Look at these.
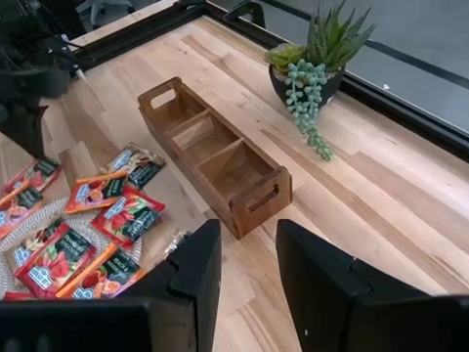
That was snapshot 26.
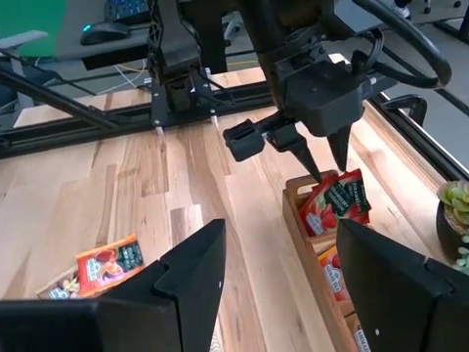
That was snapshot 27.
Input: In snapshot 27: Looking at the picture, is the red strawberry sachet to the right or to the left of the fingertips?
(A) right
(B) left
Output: A
